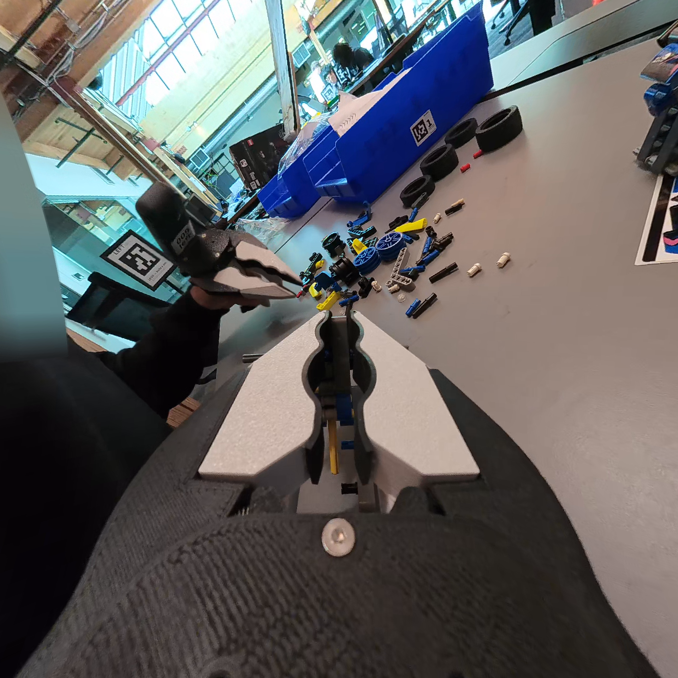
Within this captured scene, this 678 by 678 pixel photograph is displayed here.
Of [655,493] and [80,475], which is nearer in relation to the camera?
[655,493]

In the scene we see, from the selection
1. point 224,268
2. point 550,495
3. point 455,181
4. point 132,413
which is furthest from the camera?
point 224,268

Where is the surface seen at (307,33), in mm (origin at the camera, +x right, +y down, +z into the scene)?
(-514, -4975, 4630)

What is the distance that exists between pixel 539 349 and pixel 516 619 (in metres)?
0.140

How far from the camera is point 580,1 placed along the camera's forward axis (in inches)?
66.65

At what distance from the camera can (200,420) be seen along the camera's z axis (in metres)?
0.076

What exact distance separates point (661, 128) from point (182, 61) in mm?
6994

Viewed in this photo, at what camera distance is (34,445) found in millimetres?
195

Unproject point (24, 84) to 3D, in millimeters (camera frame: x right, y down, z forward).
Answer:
(-3722, -3012, 3363)

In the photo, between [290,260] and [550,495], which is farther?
[290,260]

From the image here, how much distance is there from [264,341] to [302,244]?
0.272 meters

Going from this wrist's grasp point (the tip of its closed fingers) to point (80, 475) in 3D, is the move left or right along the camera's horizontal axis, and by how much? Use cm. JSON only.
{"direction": "left", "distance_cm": 18.8}

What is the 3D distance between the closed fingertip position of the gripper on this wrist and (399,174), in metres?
0.412

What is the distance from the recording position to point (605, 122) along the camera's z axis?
0.233m

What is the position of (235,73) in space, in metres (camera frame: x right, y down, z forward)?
(-1.795, -4.613, 4.945)

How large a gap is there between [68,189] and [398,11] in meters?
4.878

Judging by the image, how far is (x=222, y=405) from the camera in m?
0.081

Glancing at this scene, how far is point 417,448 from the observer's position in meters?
0.069

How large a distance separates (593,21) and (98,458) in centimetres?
74.9

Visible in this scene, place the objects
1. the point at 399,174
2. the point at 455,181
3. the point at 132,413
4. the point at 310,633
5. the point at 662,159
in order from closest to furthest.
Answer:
the point at 310,633
the point at 662,159
the point at 132,413
the point at 455,181
the point at 399,174

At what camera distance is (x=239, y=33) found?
4.704 meters

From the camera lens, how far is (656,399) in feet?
0.361

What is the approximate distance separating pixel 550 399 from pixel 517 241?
131 mm

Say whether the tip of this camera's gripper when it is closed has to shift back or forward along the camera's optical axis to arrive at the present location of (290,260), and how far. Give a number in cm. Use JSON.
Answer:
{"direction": "forward", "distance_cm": 40.0}

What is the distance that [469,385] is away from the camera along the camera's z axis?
0.532 ft

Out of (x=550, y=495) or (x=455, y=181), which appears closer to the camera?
(x=550, y=495)

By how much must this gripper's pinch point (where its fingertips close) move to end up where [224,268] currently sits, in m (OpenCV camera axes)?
(-0.147, -0.076, 0.211)
